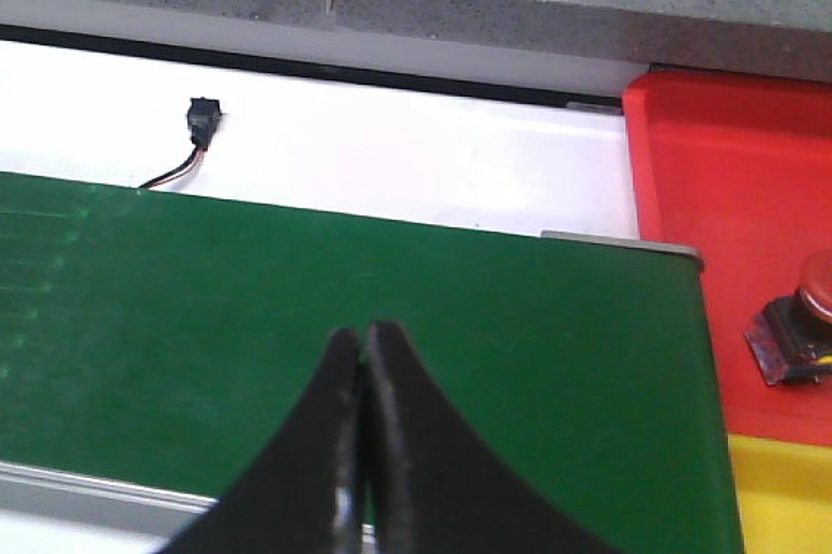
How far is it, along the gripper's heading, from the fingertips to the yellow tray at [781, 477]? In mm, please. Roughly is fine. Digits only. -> 175
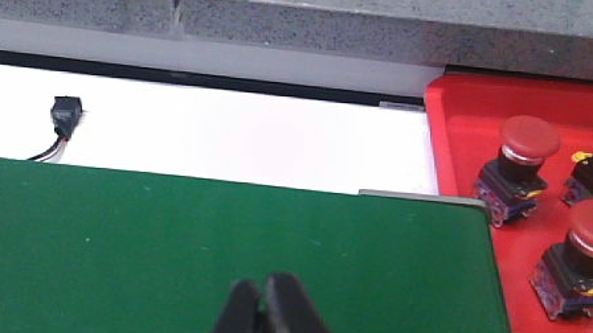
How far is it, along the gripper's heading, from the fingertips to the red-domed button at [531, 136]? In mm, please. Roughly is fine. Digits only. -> 304
